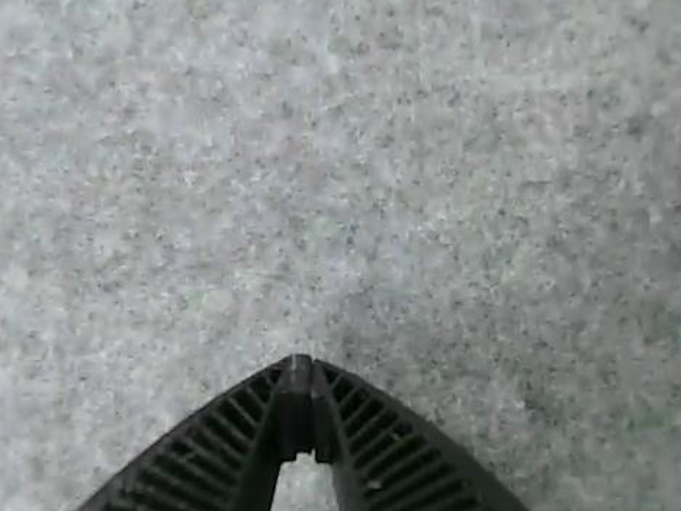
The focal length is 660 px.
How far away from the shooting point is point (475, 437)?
0.410ft

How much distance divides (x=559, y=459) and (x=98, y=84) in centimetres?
12.1

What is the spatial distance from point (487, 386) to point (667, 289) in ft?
0.12

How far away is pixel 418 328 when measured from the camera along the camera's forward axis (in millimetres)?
128

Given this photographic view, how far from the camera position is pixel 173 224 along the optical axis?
0.14 metres

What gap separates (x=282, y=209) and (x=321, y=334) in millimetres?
27

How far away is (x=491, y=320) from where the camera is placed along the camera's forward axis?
126 millimetres

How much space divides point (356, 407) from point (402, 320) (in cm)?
2.5

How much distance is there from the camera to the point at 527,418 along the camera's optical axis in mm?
124

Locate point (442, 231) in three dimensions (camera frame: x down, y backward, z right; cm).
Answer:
(-0.5, -12.9, 2.0)

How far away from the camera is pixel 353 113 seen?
134mm

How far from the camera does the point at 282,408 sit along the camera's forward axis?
110 millimetres

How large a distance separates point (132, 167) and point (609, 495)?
0.373 feet

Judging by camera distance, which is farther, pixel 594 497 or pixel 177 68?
pixel 177 68

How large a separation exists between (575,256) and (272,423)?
0.06 metres

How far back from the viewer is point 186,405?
13.4 centimetres

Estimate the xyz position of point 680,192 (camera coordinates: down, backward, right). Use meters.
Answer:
(-0.012, -0.124, 0.063)

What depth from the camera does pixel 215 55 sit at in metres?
0.14

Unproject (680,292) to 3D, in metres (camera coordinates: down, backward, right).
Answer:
(0.007, -0.122, 0.062)
